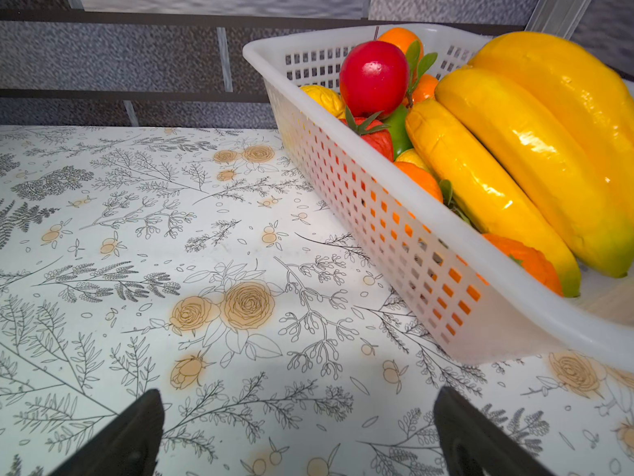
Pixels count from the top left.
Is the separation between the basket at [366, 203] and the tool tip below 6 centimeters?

No

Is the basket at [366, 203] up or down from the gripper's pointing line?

Up

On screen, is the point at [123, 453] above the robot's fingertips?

No

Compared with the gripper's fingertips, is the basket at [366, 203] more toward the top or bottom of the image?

Top

